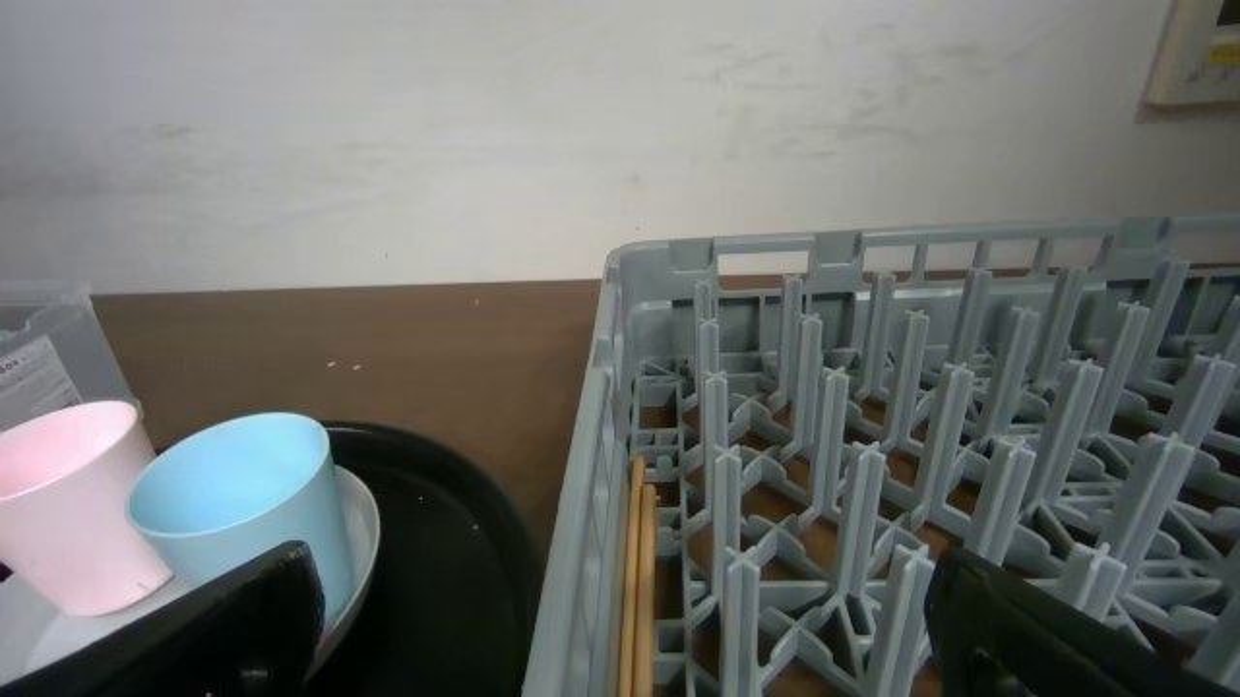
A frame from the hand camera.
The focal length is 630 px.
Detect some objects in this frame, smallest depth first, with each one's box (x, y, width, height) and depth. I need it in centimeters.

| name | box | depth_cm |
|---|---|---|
| pink cup | [0, 401, 172, 215] | 25.9 |
| gray plastic dish rack | [525, 217, 715, 480] | 28.2 |
| light blue cup | [126, 414, 229, 213] | 28.4 |
| wooden chopstick | [634, 484, 23, 213] | 29.2 |
| black round tray | [306, 422, 236, 275] | 29.7 |
| clear plastic container | [0, 283, 138, 149] | 39.8 |

